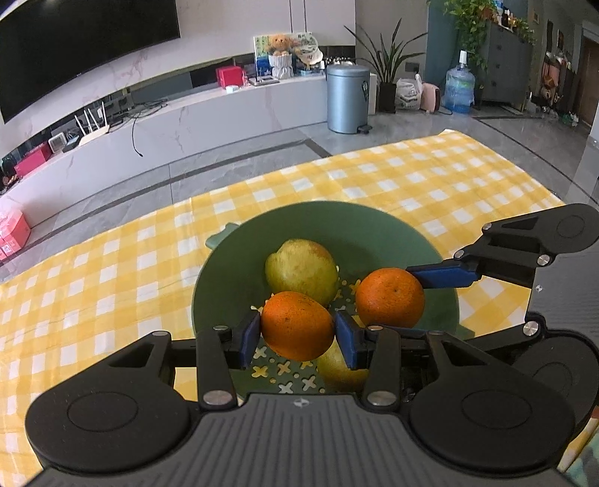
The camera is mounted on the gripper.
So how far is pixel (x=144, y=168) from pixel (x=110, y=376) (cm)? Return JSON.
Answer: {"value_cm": 161.7}
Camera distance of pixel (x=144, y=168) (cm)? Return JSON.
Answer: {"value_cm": 135.4}
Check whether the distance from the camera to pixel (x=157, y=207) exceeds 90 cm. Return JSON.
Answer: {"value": true}
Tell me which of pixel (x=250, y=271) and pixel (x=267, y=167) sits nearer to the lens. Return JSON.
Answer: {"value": "pixel (x=250, y=271)"}
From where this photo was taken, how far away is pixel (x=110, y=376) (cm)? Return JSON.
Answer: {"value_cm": 5.9}
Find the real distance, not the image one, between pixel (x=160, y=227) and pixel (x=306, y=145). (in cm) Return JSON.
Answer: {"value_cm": 121.9}
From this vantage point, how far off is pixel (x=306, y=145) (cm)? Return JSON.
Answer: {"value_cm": 144.4}
